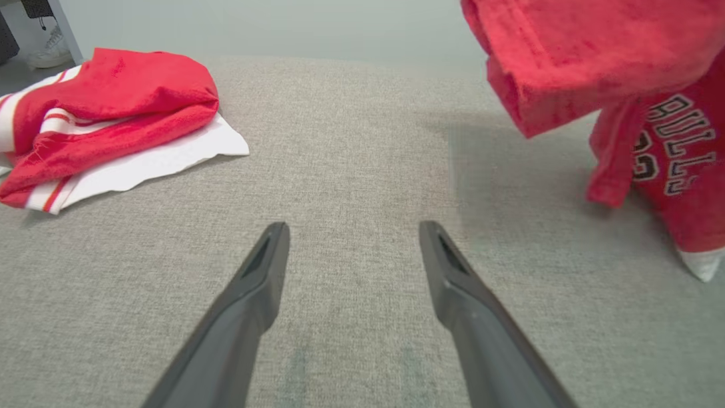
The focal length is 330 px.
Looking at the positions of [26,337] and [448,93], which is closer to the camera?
[26,337]

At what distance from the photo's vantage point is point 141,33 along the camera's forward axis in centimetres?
67.6

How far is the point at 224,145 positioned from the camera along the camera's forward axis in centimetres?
23.4

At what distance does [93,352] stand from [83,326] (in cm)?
1.6

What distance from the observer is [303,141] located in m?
0.249

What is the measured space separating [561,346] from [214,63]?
16.35 inches

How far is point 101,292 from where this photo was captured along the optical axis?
156mm

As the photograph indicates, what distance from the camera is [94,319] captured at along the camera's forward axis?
0.148m

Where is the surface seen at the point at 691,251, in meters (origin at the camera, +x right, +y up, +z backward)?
(0.189, -0.027, -0.178)

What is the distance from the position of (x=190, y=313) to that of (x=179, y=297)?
12mm

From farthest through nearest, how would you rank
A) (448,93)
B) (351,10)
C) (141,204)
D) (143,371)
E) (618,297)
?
(351,10)
(448,93)
(141,204)
(618,297)
(143,371)

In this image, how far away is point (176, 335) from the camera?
0.145 meters

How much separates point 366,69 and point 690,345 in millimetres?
358

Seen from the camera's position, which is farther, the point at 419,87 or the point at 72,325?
the point at 419,87

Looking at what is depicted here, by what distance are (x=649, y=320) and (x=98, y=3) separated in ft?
3.141

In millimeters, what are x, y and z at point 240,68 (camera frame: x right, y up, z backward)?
(-137, 151, -361)

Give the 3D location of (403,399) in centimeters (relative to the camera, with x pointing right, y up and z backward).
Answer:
(1.7, -8.1, -13.2)

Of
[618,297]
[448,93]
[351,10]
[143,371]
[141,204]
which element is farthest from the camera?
[351,10]

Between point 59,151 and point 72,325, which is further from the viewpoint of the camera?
point 59,151

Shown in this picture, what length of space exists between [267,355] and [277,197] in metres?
0.095

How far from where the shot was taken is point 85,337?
0.466 ft

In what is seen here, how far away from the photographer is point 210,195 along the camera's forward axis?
20.4cm

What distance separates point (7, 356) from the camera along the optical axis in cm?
13.4
